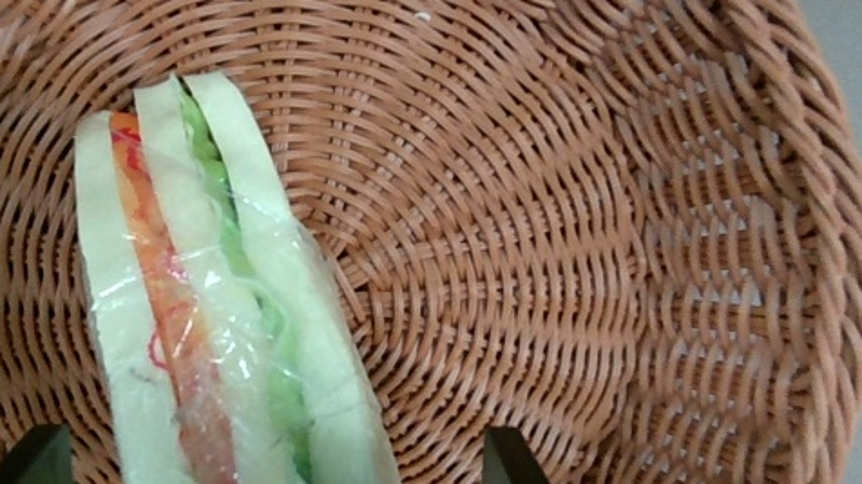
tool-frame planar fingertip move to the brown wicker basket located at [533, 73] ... right 7.3 centimeters / up 8.6 centimeters
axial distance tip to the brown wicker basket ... 6.3 centimeters
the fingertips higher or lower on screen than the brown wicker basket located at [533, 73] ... lower
